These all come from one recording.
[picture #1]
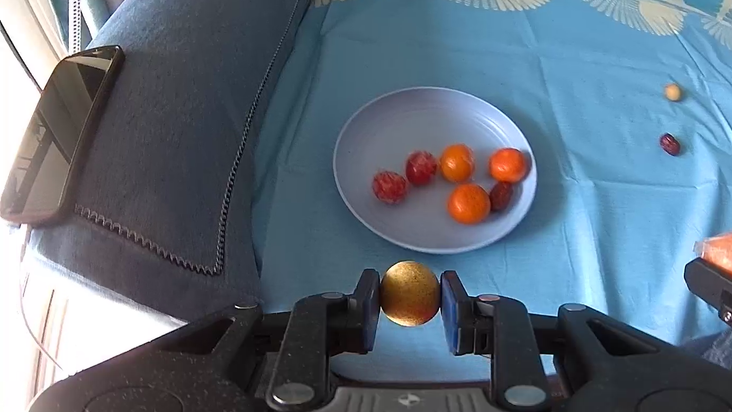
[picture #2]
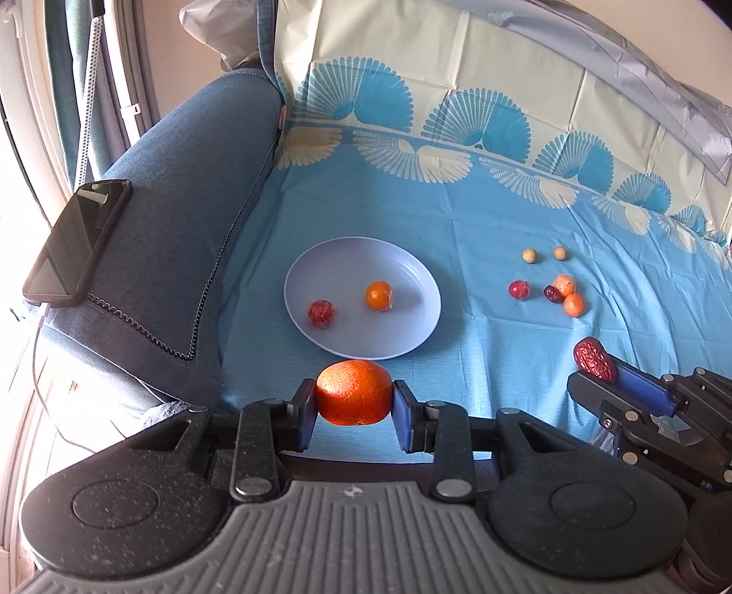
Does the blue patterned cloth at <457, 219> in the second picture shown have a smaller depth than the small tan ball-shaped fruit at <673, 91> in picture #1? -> No.
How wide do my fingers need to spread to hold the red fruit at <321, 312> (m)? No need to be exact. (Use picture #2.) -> 0.03
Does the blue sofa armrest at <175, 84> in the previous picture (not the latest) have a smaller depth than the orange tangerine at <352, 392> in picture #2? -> No.
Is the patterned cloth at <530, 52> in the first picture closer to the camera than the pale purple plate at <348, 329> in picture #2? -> No.
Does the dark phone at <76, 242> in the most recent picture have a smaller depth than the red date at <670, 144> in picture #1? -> Yes.
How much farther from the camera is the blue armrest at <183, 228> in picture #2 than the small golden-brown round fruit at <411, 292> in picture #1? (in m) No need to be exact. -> 0.20
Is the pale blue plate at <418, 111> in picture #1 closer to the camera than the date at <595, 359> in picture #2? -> No.
